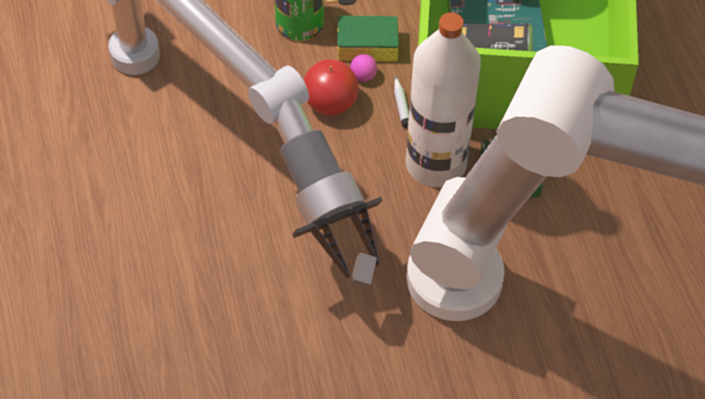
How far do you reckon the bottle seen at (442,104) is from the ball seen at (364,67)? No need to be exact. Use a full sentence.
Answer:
The straight-line distance between the bottle seen at (442,104) and the ball seen at (364,67) is 0.3 metres.
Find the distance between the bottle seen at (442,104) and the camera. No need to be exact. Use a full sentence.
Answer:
The bottle seen at (442,104) is at a depth of 2.0 metres.
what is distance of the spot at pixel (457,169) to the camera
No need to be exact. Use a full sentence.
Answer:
The spot at pixel (457,169) is at a depth of 2.1 metres.
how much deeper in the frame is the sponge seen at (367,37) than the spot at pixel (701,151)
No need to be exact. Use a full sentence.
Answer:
How much farther the sponge seen at (367,37) is than the spot at pixel (701,151) from the camera: 0.6 metres.
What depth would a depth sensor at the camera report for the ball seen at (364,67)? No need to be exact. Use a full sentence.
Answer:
The image puts the ball seen at (364,67) at a depth of 2.2 metres.
